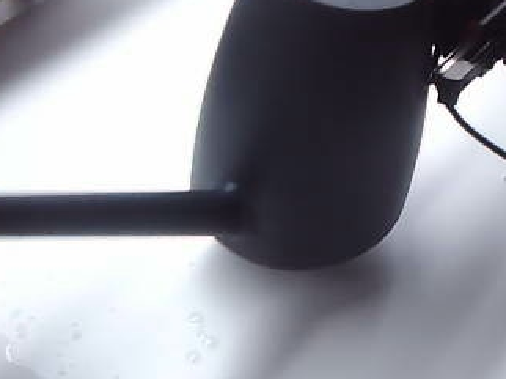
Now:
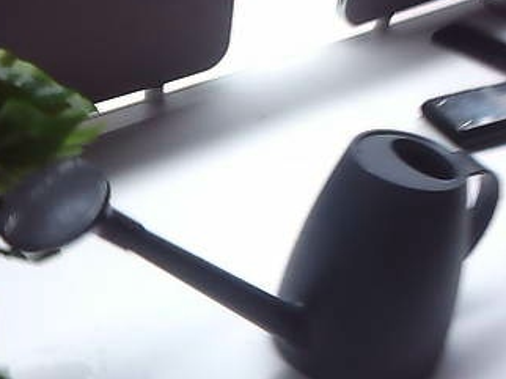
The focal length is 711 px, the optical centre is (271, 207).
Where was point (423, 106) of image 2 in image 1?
out of view
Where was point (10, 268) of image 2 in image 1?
out of view
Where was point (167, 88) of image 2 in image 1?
out of view
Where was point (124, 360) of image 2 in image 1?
[47, 319]
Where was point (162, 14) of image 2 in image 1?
out of view
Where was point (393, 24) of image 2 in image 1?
out of view
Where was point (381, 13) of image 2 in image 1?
out of view
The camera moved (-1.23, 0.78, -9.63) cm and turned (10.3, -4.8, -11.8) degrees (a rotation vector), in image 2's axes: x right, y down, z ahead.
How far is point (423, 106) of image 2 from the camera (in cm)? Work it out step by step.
Same point in image 1: out of view, so can't triangulate
Depth by eye: about 85.0 cm
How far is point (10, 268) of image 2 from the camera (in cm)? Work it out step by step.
Same point in image 1: out of view, so can't triangulate
Depth by eye: about 59.3 cm
